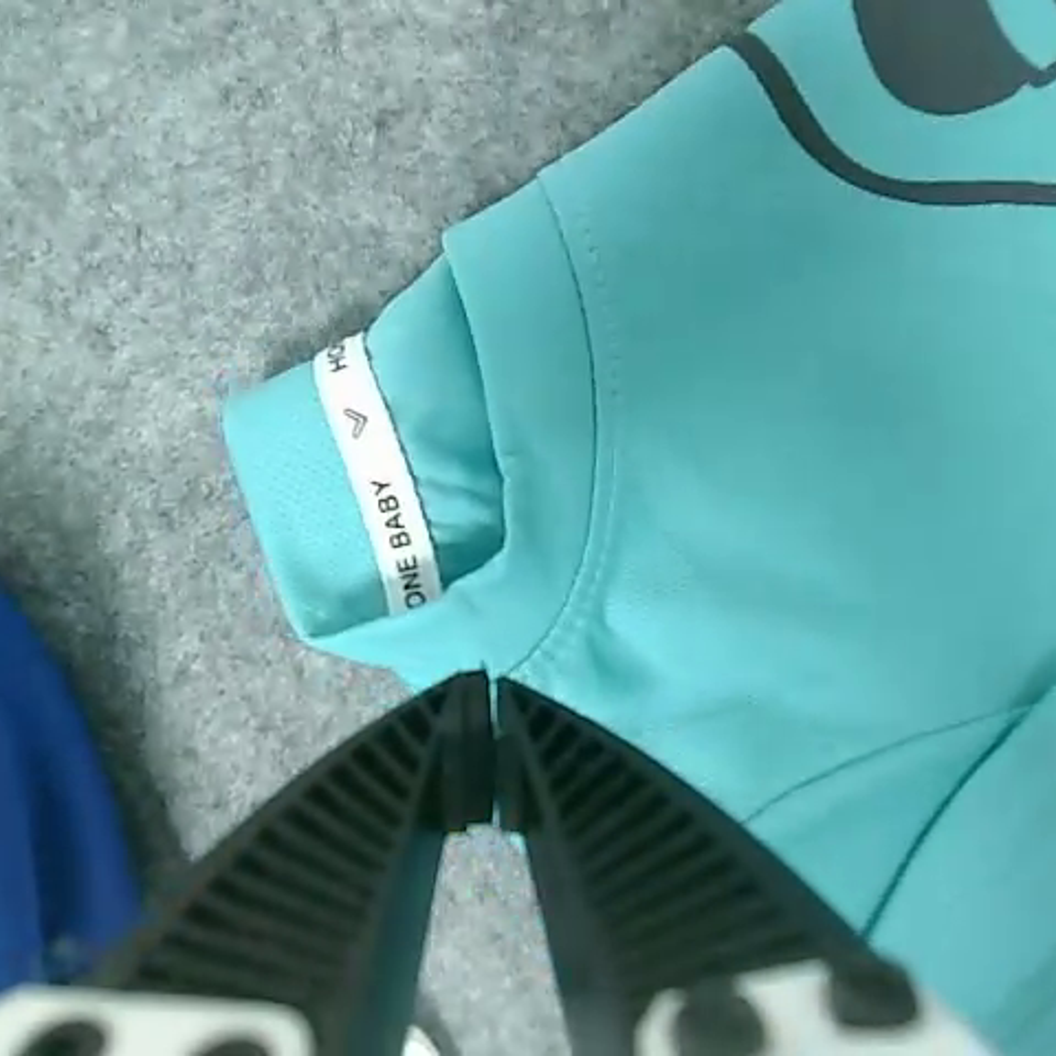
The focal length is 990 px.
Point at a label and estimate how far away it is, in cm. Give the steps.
Location: (361, 423)
Edges: (337, 346), (421, 606)
Apparent size = √((421 - 337)² + (606 - 346)²) = 273 px
True size ≈ 4.9 cm
Distance = focal length × true size / apparent size = 990 × 4.9 / 273 = 17.8 cm
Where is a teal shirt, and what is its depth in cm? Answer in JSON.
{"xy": [826, 416], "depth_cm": 18.7}
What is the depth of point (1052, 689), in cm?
19.0
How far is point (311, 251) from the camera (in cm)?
19.5
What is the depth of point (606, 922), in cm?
8.7
